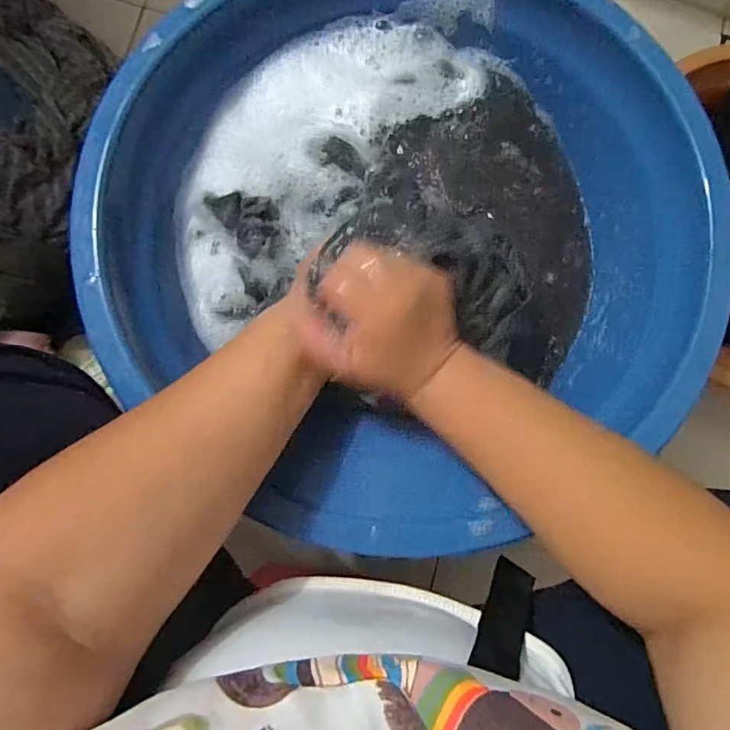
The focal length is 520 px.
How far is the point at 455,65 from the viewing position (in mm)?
475

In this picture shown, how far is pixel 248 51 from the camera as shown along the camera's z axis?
44.9 cm

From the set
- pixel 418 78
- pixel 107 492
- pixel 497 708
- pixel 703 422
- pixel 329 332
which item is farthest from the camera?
pixel 703 422

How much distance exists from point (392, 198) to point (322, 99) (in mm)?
151

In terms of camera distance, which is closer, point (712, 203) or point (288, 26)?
point (712, 203)

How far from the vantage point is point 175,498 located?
0.860 ft

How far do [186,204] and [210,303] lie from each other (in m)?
0.089

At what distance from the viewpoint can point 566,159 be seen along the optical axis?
492 millimetres

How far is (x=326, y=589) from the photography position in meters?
0.351

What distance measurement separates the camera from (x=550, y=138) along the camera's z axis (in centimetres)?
48.9

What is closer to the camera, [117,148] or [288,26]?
[117,148]

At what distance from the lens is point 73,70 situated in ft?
2.086

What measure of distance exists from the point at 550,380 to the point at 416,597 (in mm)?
234

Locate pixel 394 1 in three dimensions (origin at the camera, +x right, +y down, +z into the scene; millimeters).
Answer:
(27, -331, 453)

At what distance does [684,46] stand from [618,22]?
677 mm

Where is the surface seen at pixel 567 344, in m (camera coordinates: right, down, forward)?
(0.199, -0.021, 0.491)

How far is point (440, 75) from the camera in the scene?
18.58 inches

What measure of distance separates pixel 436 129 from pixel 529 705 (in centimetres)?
44.7

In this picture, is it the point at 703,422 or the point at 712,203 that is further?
the point at 703,422

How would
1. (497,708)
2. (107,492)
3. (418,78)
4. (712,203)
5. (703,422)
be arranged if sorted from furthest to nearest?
(703,422), (418,78), (712,203), (107,492), (497,708)

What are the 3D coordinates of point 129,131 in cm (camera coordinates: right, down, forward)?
(-18.0, -18.2, 41.2)

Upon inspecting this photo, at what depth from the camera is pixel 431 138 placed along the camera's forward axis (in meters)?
0.477

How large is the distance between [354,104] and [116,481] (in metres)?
0.373
